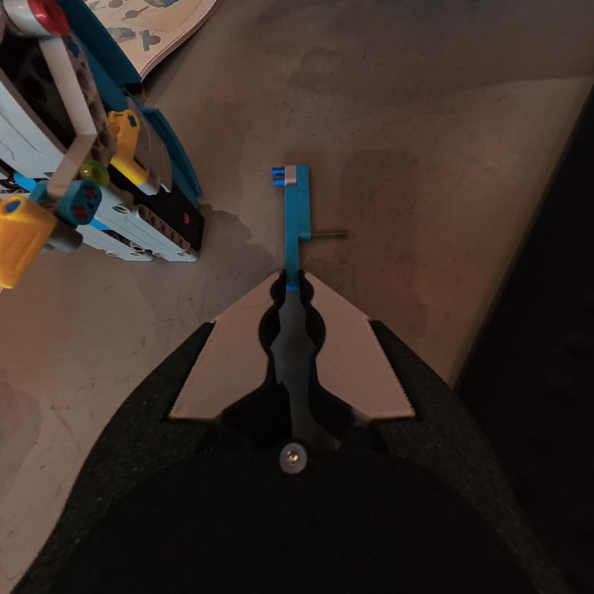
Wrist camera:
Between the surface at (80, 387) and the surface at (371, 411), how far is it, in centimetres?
Around 18.0 cm
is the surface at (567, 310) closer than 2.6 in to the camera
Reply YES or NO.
NO
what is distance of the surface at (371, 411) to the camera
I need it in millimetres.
Around 65 mm
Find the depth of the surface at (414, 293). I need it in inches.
Around 5.7 in
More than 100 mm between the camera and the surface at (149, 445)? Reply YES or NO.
NO
